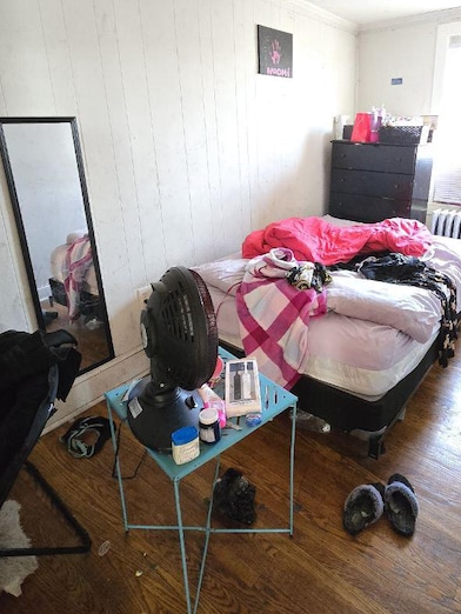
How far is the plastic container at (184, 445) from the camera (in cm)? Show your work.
Endpoints: (185, 426), (185, 464)
Physical span ≈ 10.1 cm
Apparent span = 464 - 426 = 38 px
Focal length ≈ 390 px
Depth = focal length · physical span / apparent span = 390 · 10.1 / 38 = 103.7 cm
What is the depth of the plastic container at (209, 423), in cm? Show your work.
Endpoints: (209, 407), (209, 444)
Physical span ≈ 10.7 cm
Apparent span = 444 - 407 = 37 px
Depth = focal length · physical span / apparent span = 390 · 10.7 / 37 = 112.8 cm
